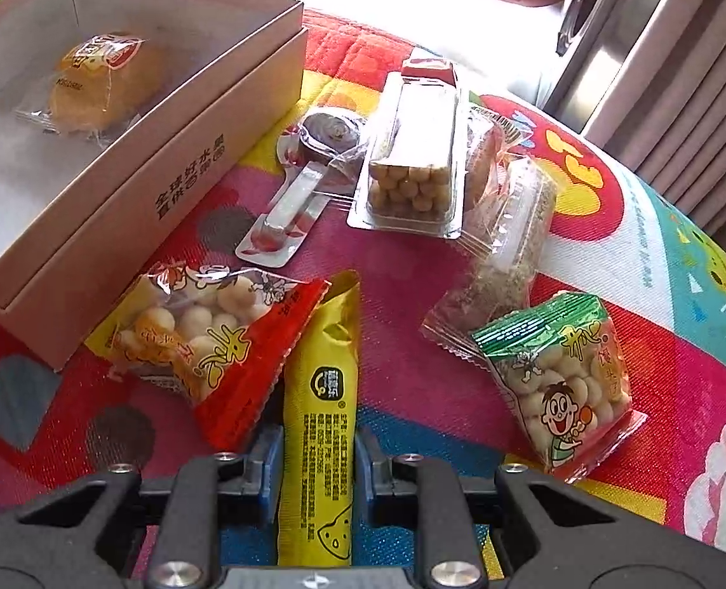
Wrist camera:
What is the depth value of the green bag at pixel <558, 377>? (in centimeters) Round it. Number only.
18
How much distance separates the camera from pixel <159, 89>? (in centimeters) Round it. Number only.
24
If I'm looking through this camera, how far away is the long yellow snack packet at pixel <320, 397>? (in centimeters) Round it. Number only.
15
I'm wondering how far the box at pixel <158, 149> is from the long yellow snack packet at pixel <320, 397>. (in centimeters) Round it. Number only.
11
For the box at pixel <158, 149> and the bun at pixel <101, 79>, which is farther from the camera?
bun
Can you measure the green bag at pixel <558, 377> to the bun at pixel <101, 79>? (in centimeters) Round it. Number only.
26
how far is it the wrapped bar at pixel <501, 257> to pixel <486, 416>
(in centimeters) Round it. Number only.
7
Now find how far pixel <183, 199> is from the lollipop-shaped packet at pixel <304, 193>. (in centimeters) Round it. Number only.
6
